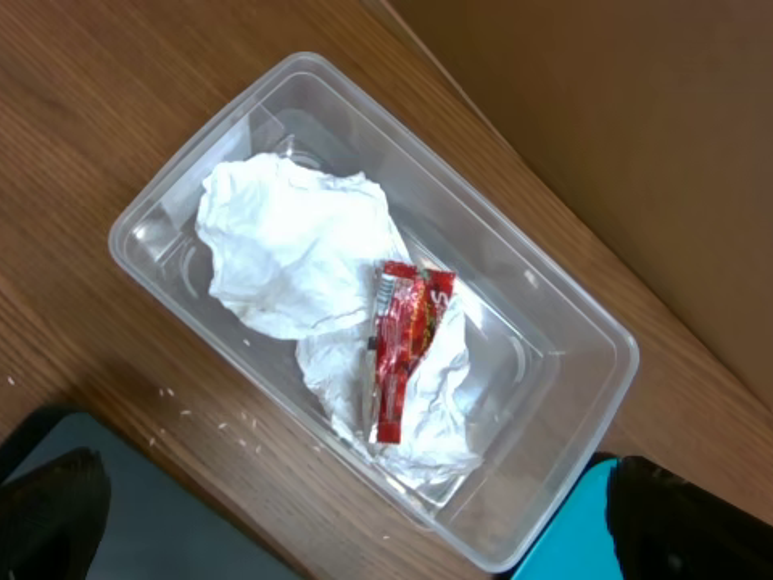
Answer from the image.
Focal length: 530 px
Input: Tell me the along-axis distance from the gripper's tips to the tub @ <551, 306>. Tell me briefly.
Output: Approx. 276 mm.
Input: sideways move needed to align with the tub @ <551, 306>? Tell me briefly.
Output: Close to 142 mm to the right.
